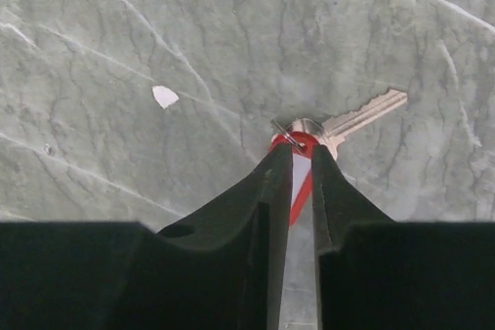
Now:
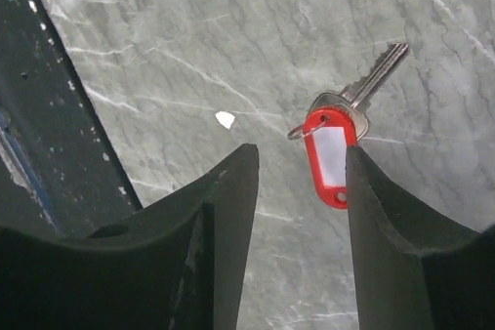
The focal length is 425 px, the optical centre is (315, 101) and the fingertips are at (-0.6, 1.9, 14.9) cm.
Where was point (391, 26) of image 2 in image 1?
[399, 72]
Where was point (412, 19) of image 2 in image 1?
[422, 73]
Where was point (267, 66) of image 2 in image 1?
[247, 59]
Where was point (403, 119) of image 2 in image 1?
[367, 159]
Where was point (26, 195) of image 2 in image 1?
out of view
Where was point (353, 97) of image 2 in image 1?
[332, 128]
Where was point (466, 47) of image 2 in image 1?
[453, 116]
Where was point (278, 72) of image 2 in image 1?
[258, 70]
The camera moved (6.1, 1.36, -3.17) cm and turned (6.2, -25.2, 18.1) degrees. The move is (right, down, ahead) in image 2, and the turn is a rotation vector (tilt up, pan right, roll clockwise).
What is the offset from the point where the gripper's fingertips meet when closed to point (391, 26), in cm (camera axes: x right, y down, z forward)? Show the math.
Match in image 1: (399, 72)
Lens distortion: small
Without the rotation = (399, 72) rotated by (-6.2, 25.2, -18.1) degrees = (614, 53)
Parallax in x = 614 - 391 = 223 px
Pixels from centre = 614 - 315 = 299 px
Depth = (focal length · move right - pixels from centre · move ahead) / parallax = (425 · 6.1 - 299 · (-3.17)) / 223 = (2592.5 - (-947.83)) / 223 = 3540.33 / 223 = 15.9 cm
Right of the camera = (x - centre x) · depth / focal length = (391 - 315) · 15.9 / 425 = 2.8 cm
Down from the camera = (y - centre y) · depth / focal length = (26 - 101) · 15.9 / 425 = -2.8 cm
Offset = (right, down, depth) - fingertips = (2.8, -2.8, 15.9) - (-0.6, 1.9, 14.9) = (3.4, -4.7, 1.0) cm
Between the fingers? no
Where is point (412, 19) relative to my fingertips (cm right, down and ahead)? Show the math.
Match in image 1: (422, 73)
Lens distortion: small
Without the rotation = (422, 73) rotated by (-6.2, 25.2, -18.1) degrees = (647, 44)
Parallax in x = 647 - 412 = 235 px
Pixels from centre = 647 - 315 = 332 px
Depth = (focal length · move right - pixels from centre · move ahead) / parallax = (425 · 6.1 - 332 · (-3.17)) / 235 = (2592.5 - (-1052.44)) / 235 = 3644.94 / 235 = 15.5 cm
Right of the camera = (x - centre x) · depth / focal length = (412 - 315) · 15.5 / 425 = 3.5 cm
Down from the camera = (y - centre y) · depth / focal length = (19 - 101) · 15.5 / 425 = -3.0 cm
Offset = (right, down, depth) - fingertips = (3.5, -3.0, 15.5) - (-0.6, 1.9, 14.9) = (4.1, -4.9, 0.6) cm
Between the fingers? no
